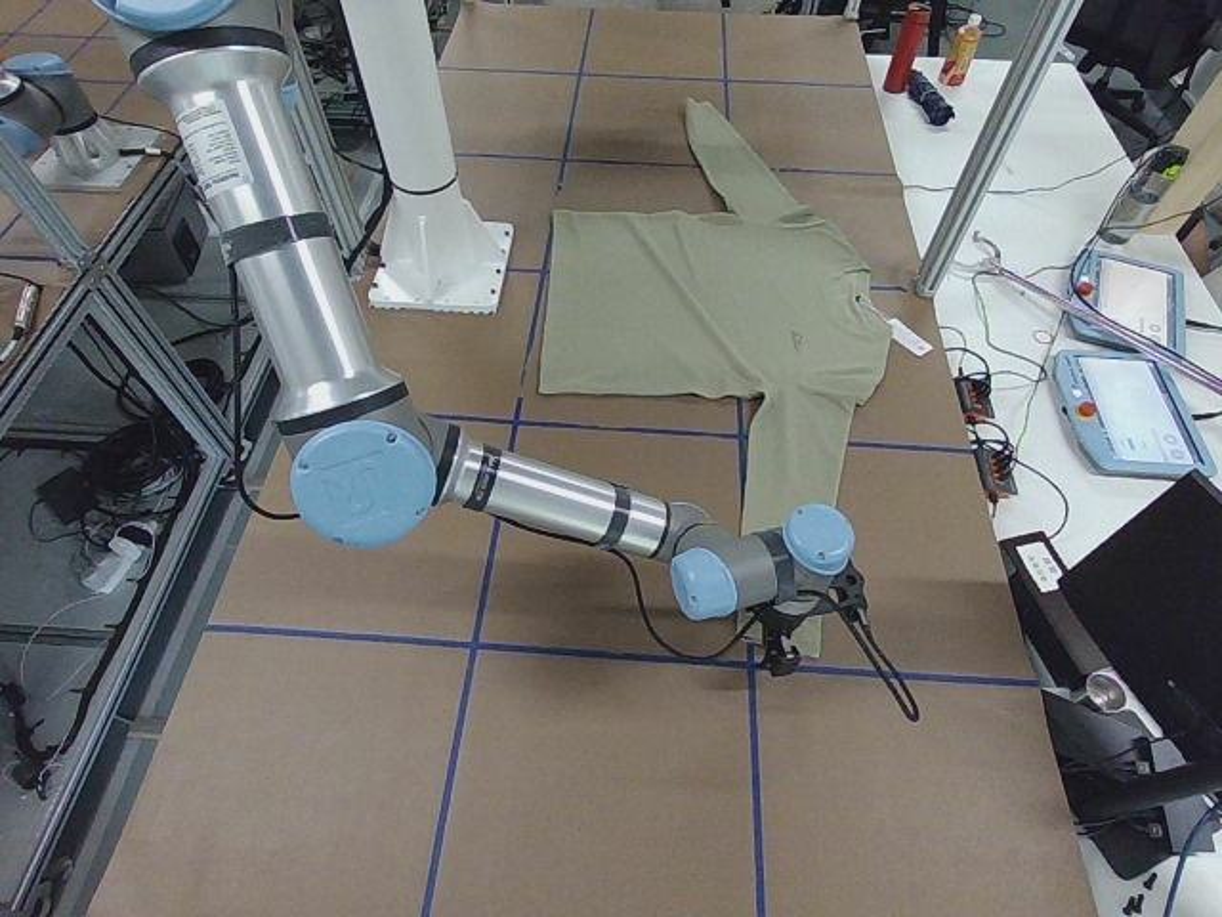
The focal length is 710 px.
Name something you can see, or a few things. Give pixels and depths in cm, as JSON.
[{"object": "black monitor", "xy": [1133, 627], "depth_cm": 90.3}, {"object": "folded dark blue umbrella", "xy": [921, 88], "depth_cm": 204.4}, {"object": "red cylindrical bottle", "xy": [909, 42], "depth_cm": 196.4}, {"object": "orange drink bottle", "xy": [963, 50], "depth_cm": 204.1}, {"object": "metal reaching stick", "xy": [1024, 287], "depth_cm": 160.5}]
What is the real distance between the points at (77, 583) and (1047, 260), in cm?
256.2
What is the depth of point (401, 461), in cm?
59.9
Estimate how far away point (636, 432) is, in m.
1.236
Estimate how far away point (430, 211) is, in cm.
130.1
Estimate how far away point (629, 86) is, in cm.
189.9
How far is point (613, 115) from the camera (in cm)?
182.6
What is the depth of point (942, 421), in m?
1.258
